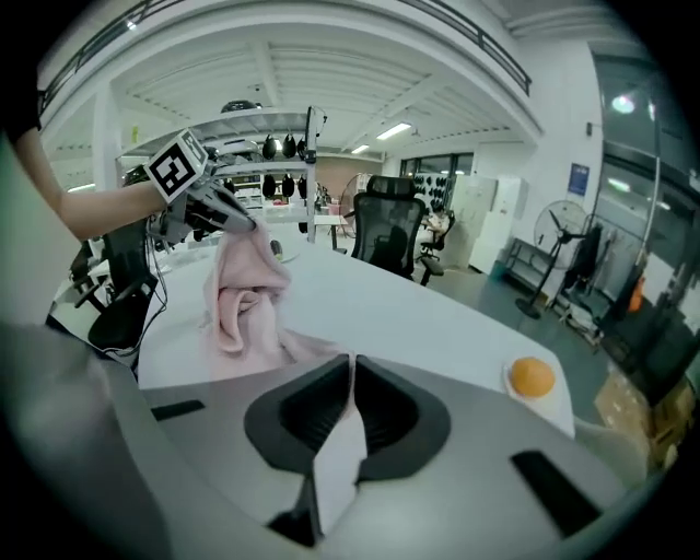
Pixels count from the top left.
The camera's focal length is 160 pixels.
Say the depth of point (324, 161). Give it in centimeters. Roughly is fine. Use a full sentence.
Point (324, 161) lies at roughly 502 cm from the camera.
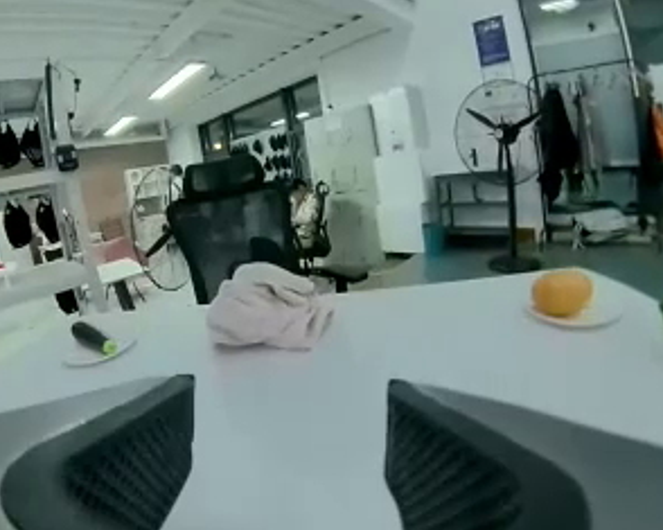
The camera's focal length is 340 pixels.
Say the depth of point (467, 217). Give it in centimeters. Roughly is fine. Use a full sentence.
Point (467, 217) lies at roughly 331 cm from the camera.
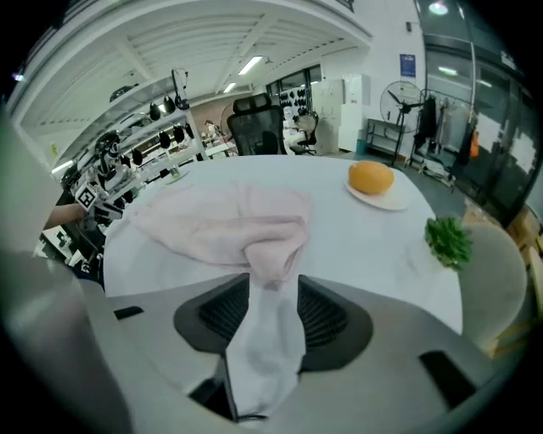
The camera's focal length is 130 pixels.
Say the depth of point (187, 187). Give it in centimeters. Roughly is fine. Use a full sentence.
Point (187, 187) lies at roughly 41 cm from the camera.
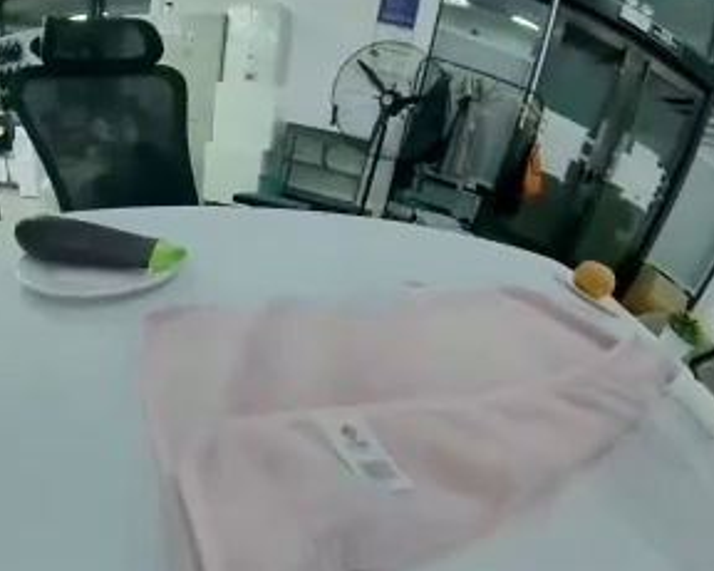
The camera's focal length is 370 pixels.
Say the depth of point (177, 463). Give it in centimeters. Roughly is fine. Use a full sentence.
Point (177, 463) lies at roughly 15 cm from the camera.
